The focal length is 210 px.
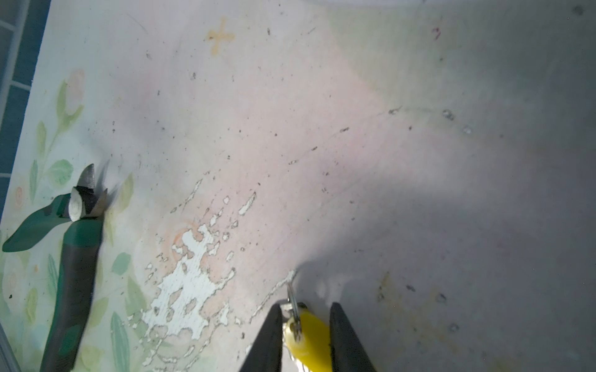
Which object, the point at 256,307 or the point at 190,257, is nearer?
the point at 256,307

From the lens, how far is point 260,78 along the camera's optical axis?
0.121 metres

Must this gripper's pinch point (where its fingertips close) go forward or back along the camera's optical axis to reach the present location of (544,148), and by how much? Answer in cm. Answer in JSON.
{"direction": "back", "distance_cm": 2.1}

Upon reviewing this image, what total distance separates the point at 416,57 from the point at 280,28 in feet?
0.245

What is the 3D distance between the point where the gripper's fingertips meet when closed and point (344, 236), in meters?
0.038

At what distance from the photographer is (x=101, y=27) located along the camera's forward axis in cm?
19.2

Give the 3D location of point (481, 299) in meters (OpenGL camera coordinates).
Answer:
(0.067, -0.037, -0.078)

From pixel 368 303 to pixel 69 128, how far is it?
305mm

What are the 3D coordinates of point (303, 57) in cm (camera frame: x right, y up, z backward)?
(0.0, 6.8, -11.1)

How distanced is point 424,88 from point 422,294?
8.0 centimetres

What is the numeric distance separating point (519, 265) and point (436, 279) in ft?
0.088

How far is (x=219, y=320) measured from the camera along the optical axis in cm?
12.6

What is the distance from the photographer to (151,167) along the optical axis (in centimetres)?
15.7

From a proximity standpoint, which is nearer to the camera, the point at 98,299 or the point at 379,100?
the point at 379,100

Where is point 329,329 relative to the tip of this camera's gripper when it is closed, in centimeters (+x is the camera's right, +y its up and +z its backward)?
(1.3, -0.8, -0.4)

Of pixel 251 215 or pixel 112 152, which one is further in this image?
pixel 112 152

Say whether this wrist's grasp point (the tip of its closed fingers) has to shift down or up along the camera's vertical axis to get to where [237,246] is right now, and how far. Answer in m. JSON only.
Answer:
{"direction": "up", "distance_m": 0.022}

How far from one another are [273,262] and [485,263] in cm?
9.2

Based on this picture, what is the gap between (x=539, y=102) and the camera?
7.5cm

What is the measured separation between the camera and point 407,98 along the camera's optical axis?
9.1 cm

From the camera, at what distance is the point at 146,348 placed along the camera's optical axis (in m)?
0.151

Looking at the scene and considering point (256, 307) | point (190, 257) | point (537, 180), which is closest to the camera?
point (537, 180)

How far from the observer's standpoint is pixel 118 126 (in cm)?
17.5

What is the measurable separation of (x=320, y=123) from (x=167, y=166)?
0.379 feet

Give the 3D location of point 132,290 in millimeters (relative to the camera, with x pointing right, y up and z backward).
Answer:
(-130, -69, -160)

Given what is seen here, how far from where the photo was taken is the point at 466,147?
82mm

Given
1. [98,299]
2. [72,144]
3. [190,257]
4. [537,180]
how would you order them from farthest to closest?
[72,144]
[98,299]
[190,257]
[537,180]
